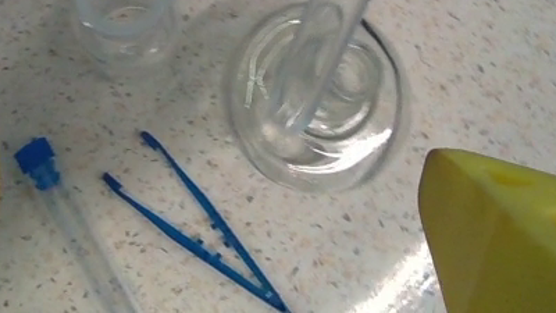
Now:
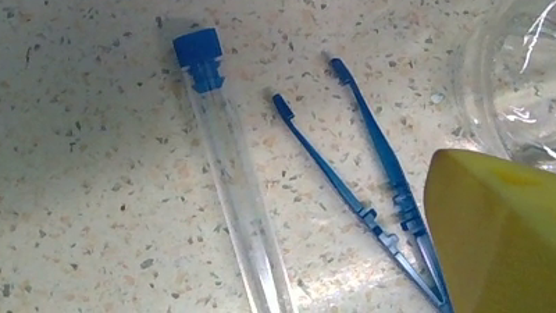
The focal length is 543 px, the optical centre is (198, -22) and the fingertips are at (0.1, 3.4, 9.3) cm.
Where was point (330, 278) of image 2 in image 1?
[182, 305]
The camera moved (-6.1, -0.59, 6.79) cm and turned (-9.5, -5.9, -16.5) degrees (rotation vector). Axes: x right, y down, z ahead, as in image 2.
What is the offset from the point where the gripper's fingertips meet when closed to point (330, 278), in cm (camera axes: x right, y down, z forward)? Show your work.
In image 1: (182, 305)
Lens distortion: small
Corrected for the turn = (182, 305) rotated by (9.5, 5.9, 16.5) degrees = (164, 184)
Shift in x = 164 - 330 = -166 px
Pixels from centre = 164 - 198 = -34 px
Depth = (focal length × move right - pixels from centre × move ahead) / shift = (543 × (-6.1) - (-34) × 6.79) / (-166) = (-3312.3 - (-230.86)) / (-166) = -3081.44 / (-166) = 18.6 cm
Right of the camera = (x - centre x) × depth / focal length = (330 - 198) × 18.6 / 543 = 4.5 cm
Down from the camera = (y - centre y) × depth / focal length = (278 - (-22)) × 18.6 / 543 = 10.3 cm
From the fingertips = (right, down, depth) - fingertips = (4.5, 10.3, 18.6) - (0.1, 3.4, 9.3) = (4.4, 6.9, 9.3) cm
Between the fingers? no
